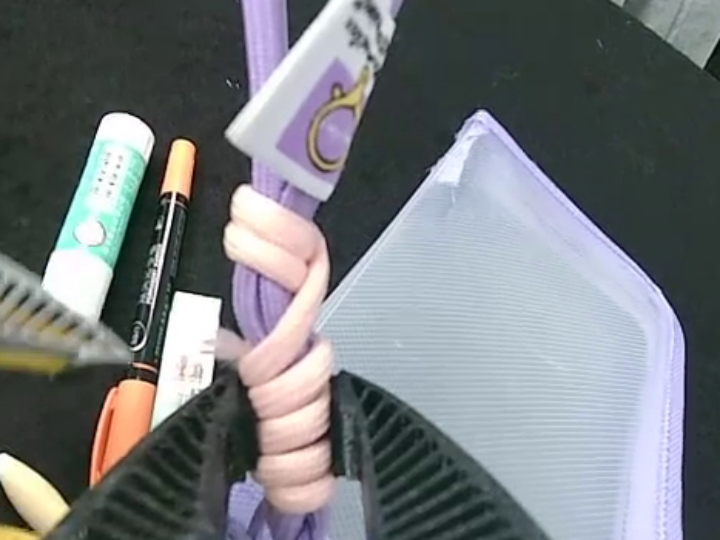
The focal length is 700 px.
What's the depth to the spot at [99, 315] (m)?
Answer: 0.235 m or so.
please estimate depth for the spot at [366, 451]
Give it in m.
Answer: 0.106 m, roughly.
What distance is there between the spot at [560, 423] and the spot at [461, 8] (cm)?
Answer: Close to 23.9 cm.
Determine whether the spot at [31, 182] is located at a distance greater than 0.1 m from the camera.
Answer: yes
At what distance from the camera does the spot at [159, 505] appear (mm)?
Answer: Looks like 89 mm.
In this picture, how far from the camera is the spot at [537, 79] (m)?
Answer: It's 0.377 m away.
